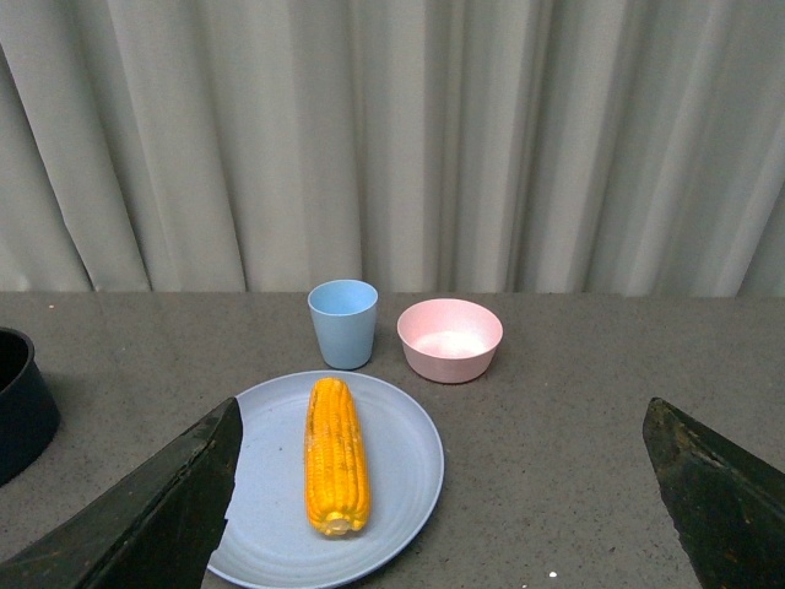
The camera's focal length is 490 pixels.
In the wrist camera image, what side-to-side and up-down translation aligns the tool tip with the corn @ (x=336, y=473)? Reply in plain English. 0.052 m left and 0.230 m down.
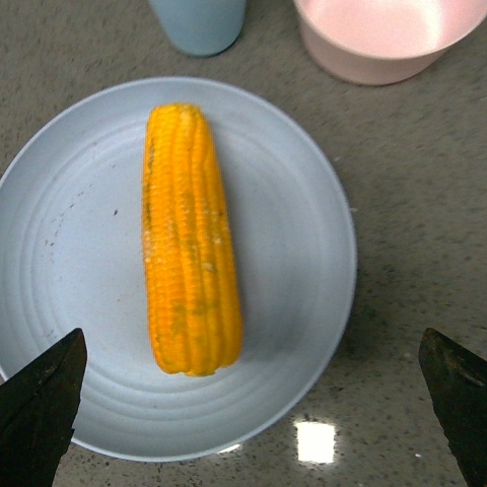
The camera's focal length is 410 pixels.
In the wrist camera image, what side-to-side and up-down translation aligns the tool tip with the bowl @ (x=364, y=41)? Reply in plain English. 0.095 m right and 0.055 m up.
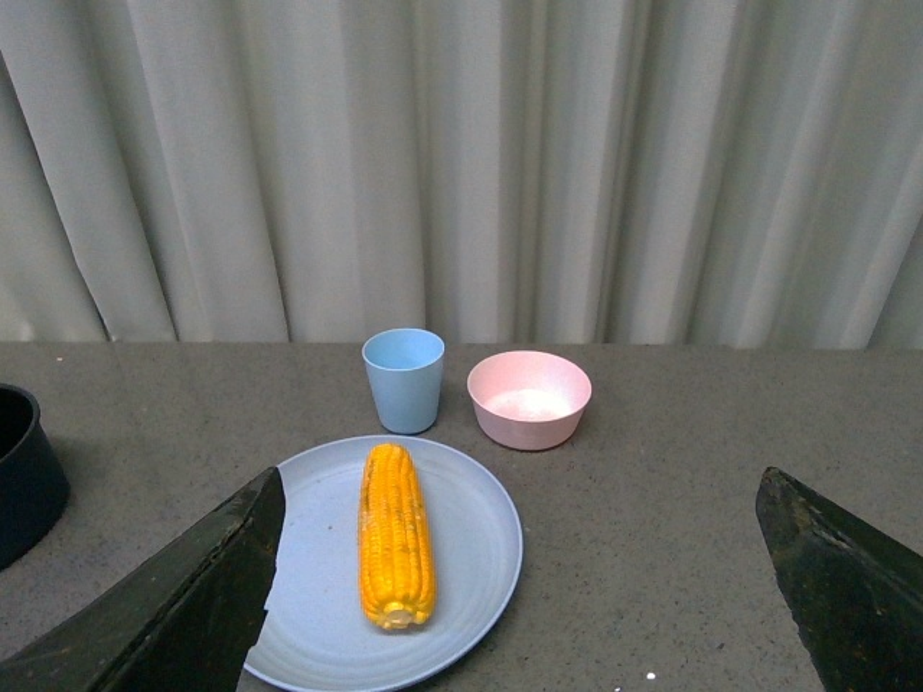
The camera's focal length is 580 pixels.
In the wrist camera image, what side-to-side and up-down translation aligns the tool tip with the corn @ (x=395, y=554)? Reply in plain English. 0.052 m left and 0.230 m down.
